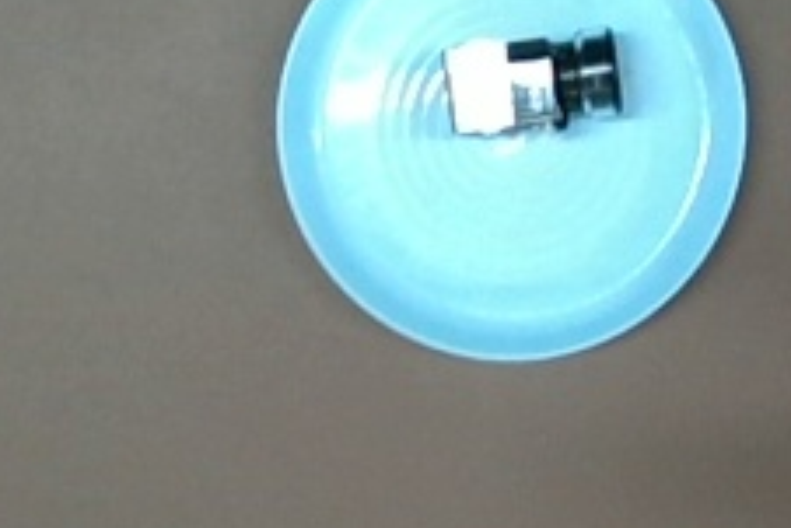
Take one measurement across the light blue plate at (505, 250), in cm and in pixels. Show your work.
True size ≈ 18.4 cm
Edges: (278, 124), (743, 124)
Size in pixels = 743 − 278 = 465 px
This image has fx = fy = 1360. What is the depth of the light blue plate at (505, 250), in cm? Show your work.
Depth = focal length × true size / size in pixels = 1360 × 18.4 / 465 = 53.8 cm
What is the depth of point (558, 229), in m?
0.55
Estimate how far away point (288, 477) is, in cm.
57.5
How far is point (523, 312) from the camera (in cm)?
55.1
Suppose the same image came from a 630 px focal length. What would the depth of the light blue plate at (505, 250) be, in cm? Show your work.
Depth = focal length × true size / size in pixels = 630 × 18.4 / 465 = 24.9 cm
